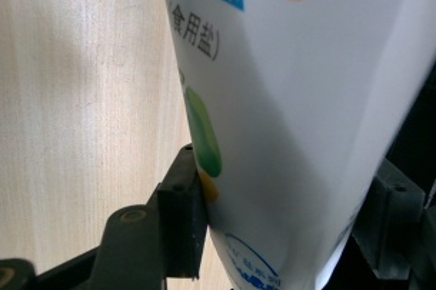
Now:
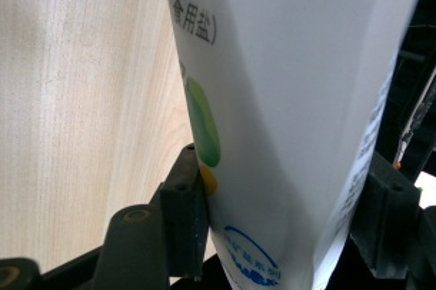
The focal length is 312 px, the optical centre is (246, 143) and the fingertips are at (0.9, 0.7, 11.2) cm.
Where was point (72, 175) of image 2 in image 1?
[116, 193]
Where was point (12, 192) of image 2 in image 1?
[62, 214]
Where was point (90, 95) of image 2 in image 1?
[127, 113]
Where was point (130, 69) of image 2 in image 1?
[163, 83]
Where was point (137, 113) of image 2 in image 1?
[174, 127]
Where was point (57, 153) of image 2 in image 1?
[101, 173]
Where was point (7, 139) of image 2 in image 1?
[54, 163]
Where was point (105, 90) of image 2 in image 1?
[140, 107]
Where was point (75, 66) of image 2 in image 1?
[110, 87]
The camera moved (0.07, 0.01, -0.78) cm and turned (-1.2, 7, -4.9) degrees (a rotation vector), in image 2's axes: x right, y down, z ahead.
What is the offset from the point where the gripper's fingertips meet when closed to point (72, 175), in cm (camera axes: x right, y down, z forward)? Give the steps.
Same point in image 1: (116, 193)
Lens distortion: small
Without the rotation = (116, 193) rotated by (1.2, -7, 4.9) degrees = (65, 176)
Shift in x = 65 - 72 = -7 px, too small to triangulate
Estimated depth ≈ 20.7 cm
Right of the camera ≈ -11.7 cm
Down from the camera ≈ 2.1 cm
From the fingertips = (right, down, depth) - fingertips = (-11.7, 2.1, 20.7) - (0.9, 0.7, 11.2) = (-12.6, 1.4, 9.5) cm
Between the fingers? no
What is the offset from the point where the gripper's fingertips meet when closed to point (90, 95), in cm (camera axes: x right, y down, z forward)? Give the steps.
Same point in image 1: (127, 113)
Lens distortion: small
Without the rotation = (127, 113) rotated by (1.2, -7, 4.9) degrees = (84, 92)
Shift in x = 84 - 90 = -6 px, too small to triangulate
Estimated depth ≈ 19.3 cm
Right of the camera = (x - centre x) * depth / focal length = (90 - 246) * 19.3 / 312 = -9.7 cm
Down from the camera = (y - centre y) * depth / focal length = (95 - 143) * 19.3 / 312 = -3.0 cm
From the fingertips = (right, down, depth) - fingertips = (-9.7, -3.0, 19.3) - (0.9, 0.7, 11.2) = (-10.6, -3.7, 8.1) cm
Between the fingers? no
